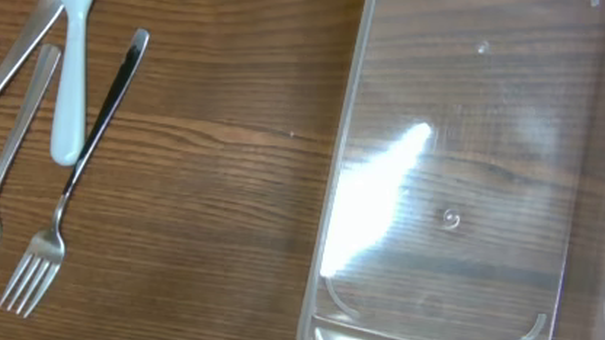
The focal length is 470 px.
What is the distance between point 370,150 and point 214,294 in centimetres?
13.9

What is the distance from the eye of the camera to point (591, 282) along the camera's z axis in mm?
316

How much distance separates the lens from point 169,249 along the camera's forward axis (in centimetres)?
30.0

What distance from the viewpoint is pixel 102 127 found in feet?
1.012

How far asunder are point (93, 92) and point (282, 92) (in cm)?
12.7

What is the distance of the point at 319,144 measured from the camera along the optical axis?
319mm

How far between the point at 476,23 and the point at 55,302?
339mm

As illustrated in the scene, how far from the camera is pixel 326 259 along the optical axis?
306mm

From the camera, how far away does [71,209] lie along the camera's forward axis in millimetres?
300

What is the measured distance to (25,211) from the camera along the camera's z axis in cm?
29.7

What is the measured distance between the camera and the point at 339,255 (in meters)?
0.307

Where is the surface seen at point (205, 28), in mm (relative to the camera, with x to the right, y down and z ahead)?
(-67, -96, 327)

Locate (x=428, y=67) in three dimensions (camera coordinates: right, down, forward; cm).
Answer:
(8.5, -6.9, 33.3)

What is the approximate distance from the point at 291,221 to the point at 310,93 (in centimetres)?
8.7

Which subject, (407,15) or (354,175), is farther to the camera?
(407,15)

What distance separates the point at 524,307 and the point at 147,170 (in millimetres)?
262

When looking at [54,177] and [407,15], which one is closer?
[54,177]

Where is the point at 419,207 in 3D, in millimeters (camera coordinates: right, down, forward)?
(77, 25, 316)

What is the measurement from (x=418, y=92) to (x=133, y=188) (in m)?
0.201

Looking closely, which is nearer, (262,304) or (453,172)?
(262,304)

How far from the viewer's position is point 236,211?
1.008ft
